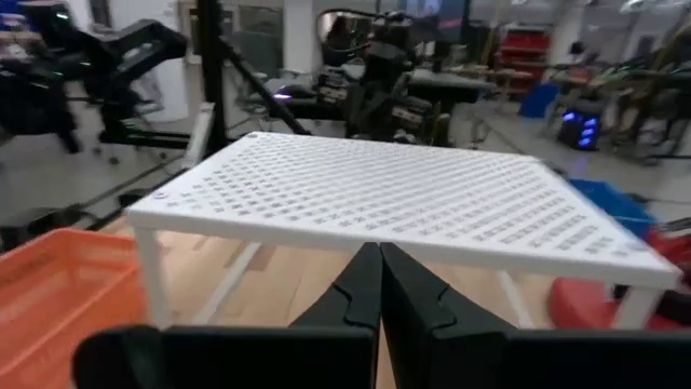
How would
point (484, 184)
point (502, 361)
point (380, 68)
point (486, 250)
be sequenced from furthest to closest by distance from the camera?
point (380, 68) → point (484, 184) → point (486, 250) → point (502, 361)

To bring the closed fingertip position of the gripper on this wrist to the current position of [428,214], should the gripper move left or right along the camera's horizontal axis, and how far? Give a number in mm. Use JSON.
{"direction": "right", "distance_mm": 45}

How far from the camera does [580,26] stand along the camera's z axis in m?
4.681

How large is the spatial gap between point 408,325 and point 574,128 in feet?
18.108

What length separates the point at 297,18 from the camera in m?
4.544

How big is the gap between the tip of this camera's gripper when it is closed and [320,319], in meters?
0.050

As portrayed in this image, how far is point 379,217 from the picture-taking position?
22.7 centimetres

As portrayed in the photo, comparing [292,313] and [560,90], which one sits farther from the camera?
[560,90]

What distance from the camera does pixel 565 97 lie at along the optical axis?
4983 mm

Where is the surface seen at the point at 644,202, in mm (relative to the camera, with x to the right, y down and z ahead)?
(2580, 54, 3011)

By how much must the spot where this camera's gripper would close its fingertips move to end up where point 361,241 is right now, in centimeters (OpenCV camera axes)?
(-0.1, 0.8, 9.6)

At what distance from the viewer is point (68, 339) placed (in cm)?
25.0

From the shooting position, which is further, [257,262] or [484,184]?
[257,262]

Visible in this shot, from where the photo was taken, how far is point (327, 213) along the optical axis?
229 mm

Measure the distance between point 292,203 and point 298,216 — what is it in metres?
0.021

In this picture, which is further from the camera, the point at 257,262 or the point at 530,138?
the point at 530,138

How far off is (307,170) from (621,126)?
5633 mm

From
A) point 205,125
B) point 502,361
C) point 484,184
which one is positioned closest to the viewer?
point 502,361

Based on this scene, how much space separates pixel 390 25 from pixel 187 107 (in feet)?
14.119

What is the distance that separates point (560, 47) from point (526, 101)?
0.802m

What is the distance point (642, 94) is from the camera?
13.979 feet

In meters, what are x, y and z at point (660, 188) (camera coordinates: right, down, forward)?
(3.043, -0.076, 3.370)

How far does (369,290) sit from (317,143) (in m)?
0.322

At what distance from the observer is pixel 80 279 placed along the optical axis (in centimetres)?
34.9

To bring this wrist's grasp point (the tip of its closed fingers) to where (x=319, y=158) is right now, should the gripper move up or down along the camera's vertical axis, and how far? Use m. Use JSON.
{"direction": "up", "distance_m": 0.055}

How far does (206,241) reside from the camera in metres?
0.440

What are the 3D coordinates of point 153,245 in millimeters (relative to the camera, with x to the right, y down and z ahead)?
(-125, 32, 228)
